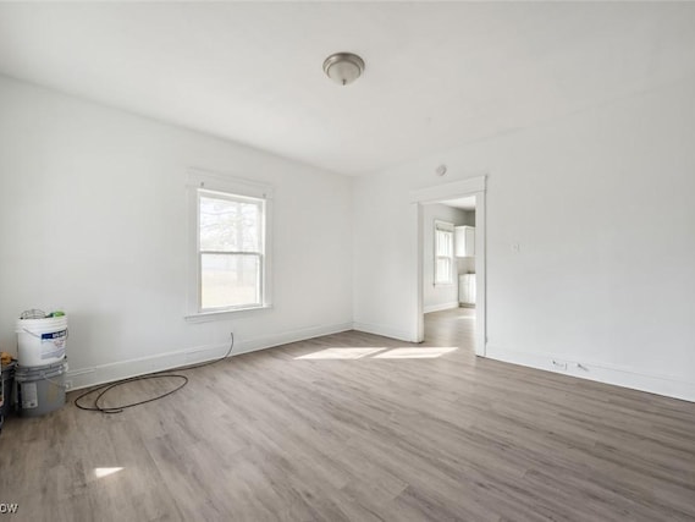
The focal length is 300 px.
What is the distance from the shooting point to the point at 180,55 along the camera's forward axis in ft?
7.64

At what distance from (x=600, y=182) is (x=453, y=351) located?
2605 millimetres

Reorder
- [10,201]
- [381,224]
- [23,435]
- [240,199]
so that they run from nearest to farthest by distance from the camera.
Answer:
[23,435] → [10,201] → [240,199] → [381,224]

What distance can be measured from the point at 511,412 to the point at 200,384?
9.50 ft

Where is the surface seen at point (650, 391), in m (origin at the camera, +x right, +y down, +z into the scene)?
(2.85, 1.23, 2.93)

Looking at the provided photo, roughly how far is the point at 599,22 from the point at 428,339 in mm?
4119

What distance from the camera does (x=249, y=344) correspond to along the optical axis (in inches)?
165

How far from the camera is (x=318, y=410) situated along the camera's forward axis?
8.41ft

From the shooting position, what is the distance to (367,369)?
11.6 feet

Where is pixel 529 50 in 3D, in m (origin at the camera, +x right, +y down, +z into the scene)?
(1.37, -1.59, 2.33)

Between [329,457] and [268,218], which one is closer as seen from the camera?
[329,457]

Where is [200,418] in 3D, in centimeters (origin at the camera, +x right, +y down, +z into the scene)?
(-118, 126, 241)

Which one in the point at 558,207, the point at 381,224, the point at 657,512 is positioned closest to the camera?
the point at 657,512

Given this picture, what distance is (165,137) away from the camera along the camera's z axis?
3429 mm

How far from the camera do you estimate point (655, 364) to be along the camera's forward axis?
2.93 m

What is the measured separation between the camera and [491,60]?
2443 mm

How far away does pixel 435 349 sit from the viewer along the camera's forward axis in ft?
14.5

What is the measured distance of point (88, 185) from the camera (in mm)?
2935

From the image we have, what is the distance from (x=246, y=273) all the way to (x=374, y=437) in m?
2.83

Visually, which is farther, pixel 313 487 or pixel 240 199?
pixel 240 199

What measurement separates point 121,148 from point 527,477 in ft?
14.4

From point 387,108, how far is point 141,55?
2.19 metres

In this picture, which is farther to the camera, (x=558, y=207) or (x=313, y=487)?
(x=558, y=207)
